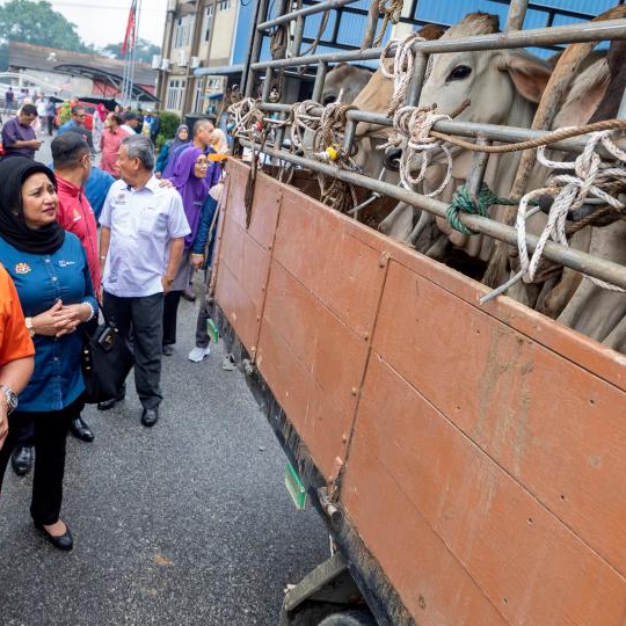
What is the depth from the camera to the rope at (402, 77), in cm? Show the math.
Edge pixels: (413, 33), (389, 113)
Real size parallel to the image plane ~ 26.1 cm
Size in the image = sqrt((413 - 389)**2 + (113 - 33)**2) = 84 px
Focal length ~ 630 px
Depth = focal length * real size / size in the image = 630 * 26.1 / 84 = 195.8 cm
